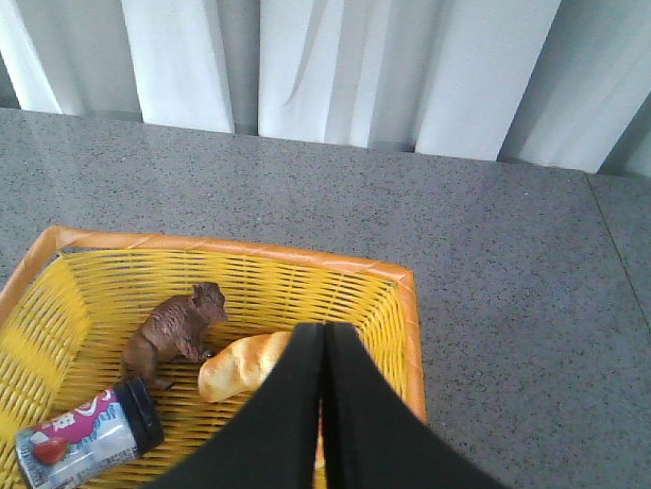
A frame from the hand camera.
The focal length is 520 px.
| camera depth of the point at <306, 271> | 41.6 cm |
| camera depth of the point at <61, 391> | 38.1 cm |
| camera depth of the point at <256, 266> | 41.4 cm |
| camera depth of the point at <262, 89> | 55.0 cm |
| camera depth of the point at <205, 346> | 39.5 cm |
